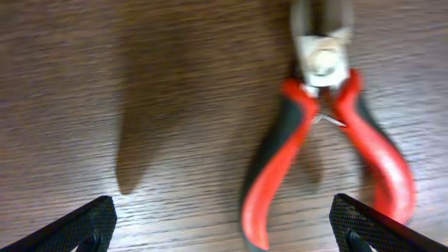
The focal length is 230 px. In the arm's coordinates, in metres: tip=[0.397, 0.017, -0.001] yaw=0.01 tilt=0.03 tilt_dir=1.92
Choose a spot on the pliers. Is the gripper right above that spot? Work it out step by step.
Pliers: pixel (320, 38)
Spot straight below the gripper: (223, 192)
Gap right in the image ≈ 0.029 m
Gap up in the image ≈ 0.066 m
Image right, in the arm's axes = (cos(yaw), sin(yaw)) = (cos(0.01), sin(0.01)) = (1.000, 0.010)
Image up, in the arm's axes = (-sin(yaw), cos(yaw)) = (-0.010, 1.000)
Move = gap right · image right + gap up · image up = 0.029 · (1.000, 0.010) + 0.066 · (-0.010, 1.000) = (0.028, 0.066) m
New position = tip + move = (0.397, 0.017) + (0.028, 0.066) = (0.425, 0.083) m
Length of the move = √(0.028² + 0.066²) = 0.072 m
Lined up (within 0.02 m)? 0.072 ≥ 0.02, so no
